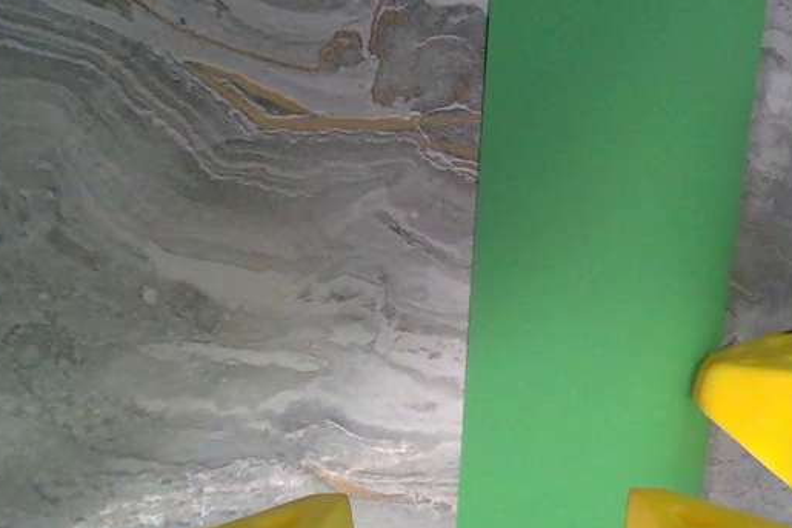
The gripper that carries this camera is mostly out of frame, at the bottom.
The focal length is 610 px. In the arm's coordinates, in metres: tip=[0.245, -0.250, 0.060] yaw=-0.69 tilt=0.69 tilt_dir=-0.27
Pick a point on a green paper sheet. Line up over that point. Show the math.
Green paper sheet: pixel (625, 48)
Where the gripper would land: (353, 428)
Error right in the image ~ 0.079 m
Error up in the image ~ 0.086 m
Image right, in the arm's axes = (cos(yaw), sin(yaw)) = (cos(-0.69), sin(-0.69)) = (0.771, -0.637)
Image up, in the arm's axes = (-sin(yaw), cos(yaw)) = (0.637, 0.771)
Move = error right * image right + error up * image up = 0.079 * (0.771, -0.637) + 0.086 * (0.637, 0.771) = (0.116, 0.016) m
Target = tip + move = (0.245, -0.250) + (0.116, 0.016) = (0.361, -0.234) m
Distance to move = sqrt(0.116**2 + 0.016**2) = 0.117 m
Already lined up (within 0.02 m)? 0.117 >= 0.02, so no
